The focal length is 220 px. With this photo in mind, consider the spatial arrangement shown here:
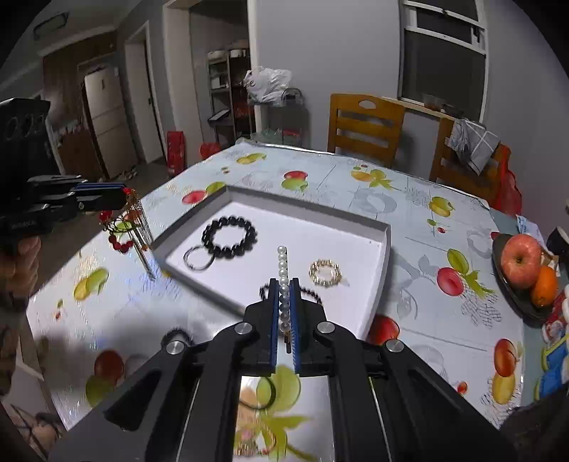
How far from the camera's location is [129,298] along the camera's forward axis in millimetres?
243

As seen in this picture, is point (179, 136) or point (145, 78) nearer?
point (179, 136)

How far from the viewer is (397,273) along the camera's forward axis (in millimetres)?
267

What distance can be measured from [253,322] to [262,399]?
0.141 m

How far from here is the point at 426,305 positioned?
222mm

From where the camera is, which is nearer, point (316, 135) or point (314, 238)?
point (314, 238)

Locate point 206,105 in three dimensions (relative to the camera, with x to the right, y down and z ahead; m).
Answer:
(-0.896, -1.521, 2.163)

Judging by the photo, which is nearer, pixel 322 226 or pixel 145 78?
pixel 322 226

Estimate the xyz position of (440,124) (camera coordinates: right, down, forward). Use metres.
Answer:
(0.763, -0.524, 0.751)

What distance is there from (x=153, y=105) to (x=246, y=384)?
3.594m

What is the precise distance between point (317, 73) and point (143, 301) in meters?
1.365

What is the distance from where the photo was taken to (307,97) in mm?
1169

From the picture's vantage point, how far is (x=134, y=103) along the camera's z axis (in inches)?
86.75

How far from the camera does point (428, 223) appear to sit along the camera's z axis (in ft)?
1.126

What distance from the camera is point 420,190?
43.1cm

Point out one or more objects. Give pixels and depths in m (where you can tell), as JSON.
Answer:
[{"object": "thin dark ring", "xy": [198, 259]}, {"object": "black bead bracelet", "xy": [229, 236]}, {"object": "white pearl strand", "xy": [282, 280]}, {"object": "grey-rimmed white tray", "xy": [386, 249], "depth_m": 0.260}, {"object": "red bead bracelet", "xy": [122, 226]}, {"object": "orange", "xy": [544, 287]}]

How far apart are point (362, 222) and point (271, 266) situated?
144 mm

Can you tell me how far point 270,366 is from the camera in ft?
0.215
